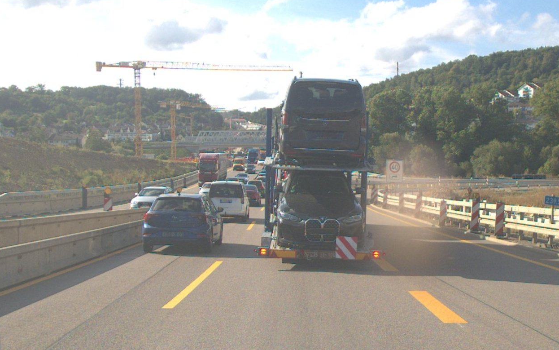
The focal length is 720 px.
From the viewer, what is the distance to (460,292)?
11381mm

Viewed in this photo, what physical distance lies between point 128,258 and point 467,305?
9182 millimetres

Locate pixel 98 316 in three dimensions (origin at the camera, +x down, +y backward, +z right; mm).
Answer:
(1688, -9237, -2263)

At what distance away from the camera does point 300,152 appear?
15.0 metres

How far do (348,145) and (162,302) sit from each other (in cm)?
602

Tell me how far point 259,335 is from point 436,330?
2.01 meters

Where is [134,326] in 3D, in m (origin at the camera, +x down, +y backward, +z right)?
(1.66, -8.43, -1.66)

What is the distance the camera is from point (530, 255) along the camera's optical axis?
18136 millimetres

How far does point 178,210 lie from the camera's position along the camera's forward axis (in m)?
17.7

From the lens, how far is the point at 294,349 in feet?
23.4

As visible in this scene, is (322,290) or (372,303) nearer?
(372,303)

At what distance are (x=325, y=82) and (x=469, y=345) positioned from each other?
336 inches

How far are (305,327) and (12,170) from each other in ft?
165

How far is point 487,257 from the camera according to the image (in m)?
17.8

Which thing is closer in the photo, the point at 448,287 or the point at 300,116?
the point at 448,287

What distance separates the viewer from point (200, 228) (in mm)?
17591

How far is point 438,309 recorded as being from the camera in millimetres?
9730

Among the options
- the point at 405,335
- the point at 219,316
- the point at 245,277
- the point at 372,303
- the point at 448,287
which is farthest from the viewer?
the point at 245,277

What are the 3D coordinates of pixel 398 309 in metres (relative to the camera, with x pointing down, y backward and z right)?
(1.75, -9.82, 1.63)

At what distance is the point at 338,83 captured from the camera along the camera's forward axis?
49.2ft

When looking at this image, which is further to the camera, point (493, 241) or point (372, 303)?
point (493, 241)

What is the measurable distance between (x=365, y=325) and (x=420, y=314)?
3.56ft

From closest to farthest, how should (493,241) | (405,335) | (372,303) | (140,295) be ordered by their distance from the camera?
(405,335) → (372,303) → (140,295) → (493,241)
